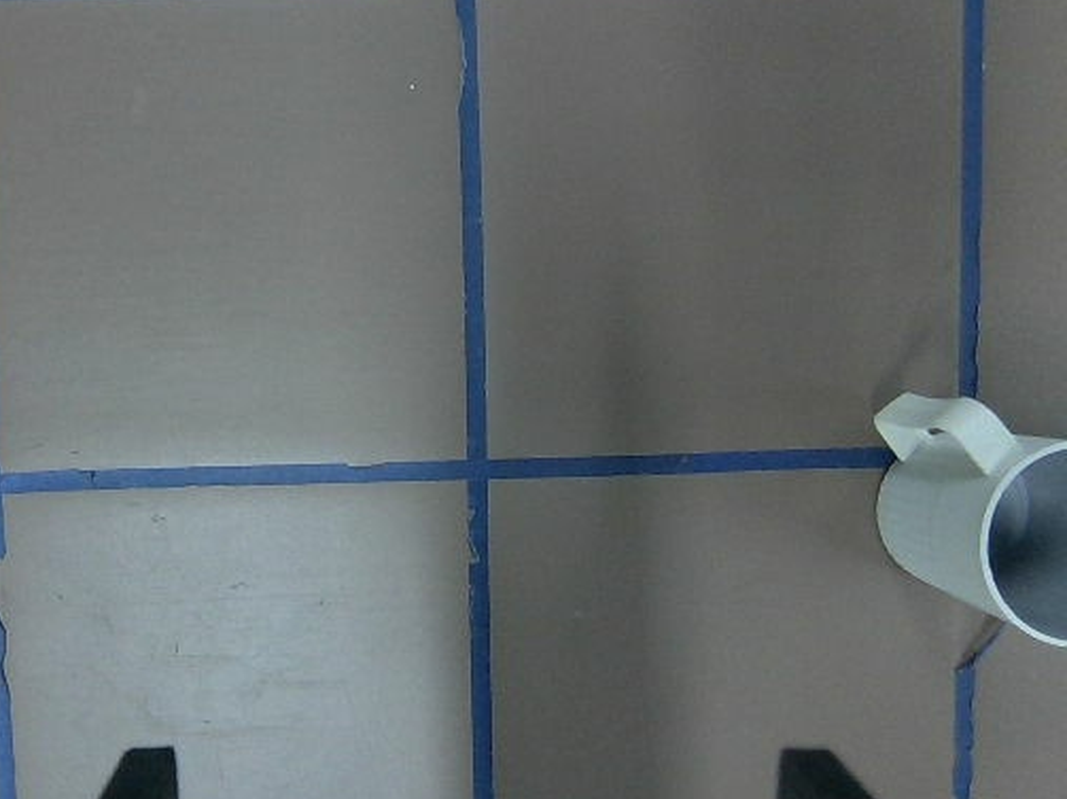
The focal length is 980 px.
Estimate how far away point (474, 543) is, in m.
0.485
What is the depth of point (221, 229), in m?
0.477
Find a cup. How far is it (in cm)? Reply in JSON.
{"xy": [983, 533], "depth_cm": 38.9}
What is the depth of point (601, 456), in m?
0.482
